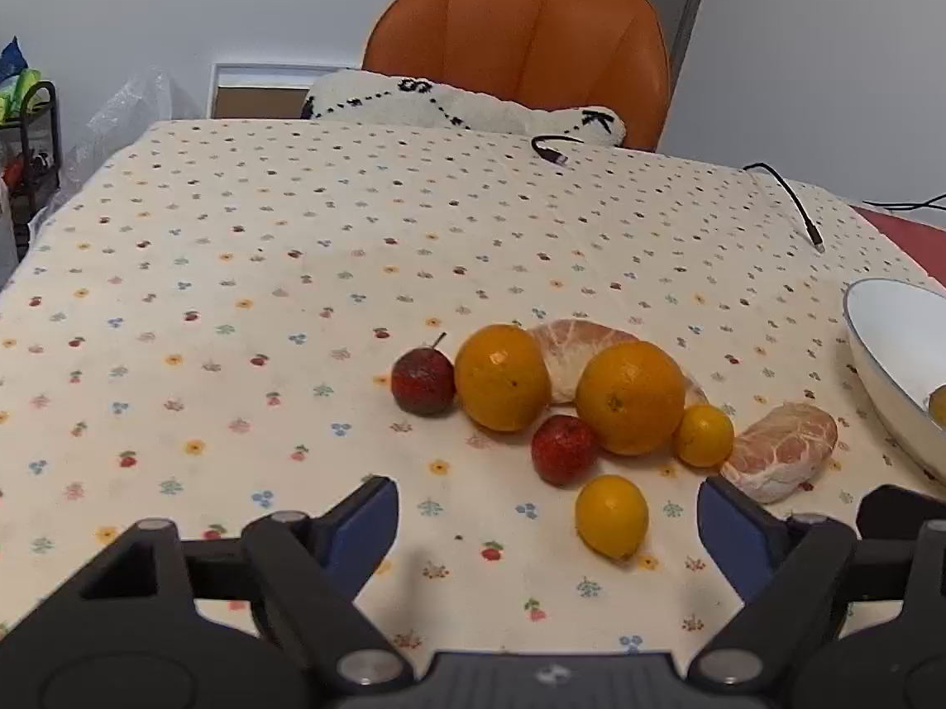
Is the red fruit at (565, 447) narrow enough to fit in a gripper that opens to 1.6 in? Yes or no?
Yes.

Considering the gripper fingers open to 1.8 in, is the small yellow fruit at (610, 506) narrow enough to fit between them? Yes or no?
Yes.

